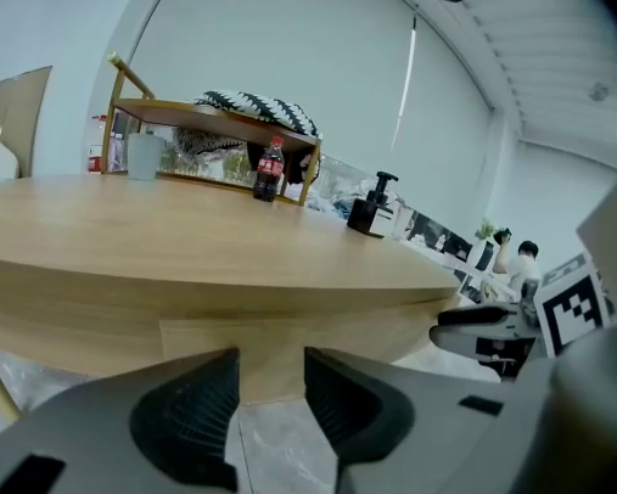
How far into the scene is the point at (320,123), counting from the camera?
Answer: The depth is 1012 millimeters.
Which one's further back, the point at (241,325) or the point at (295,264)?
Answer: The point at (295,264).
Find out if the point at (420,313) is farther than 400 millimeters from the camera
Write 1 for yes and 0 for no.
Answer: 0
What's the range from the camera to the point at (362,142)?
Answer: Looks like 1167 millimeters.
Looking at this photo, what's the depth of the point at (161,319)?
Answer: I'd estimate 59 millimeters.
Between the point at (161,319) and the point at (420,313), how far is it?
Answer: roughly 207 millimeters
Can you tell if the point at (338,296) is more than 60 millimeters away from the camera? Write 1 for yes and 0 for no.
Answer: 1
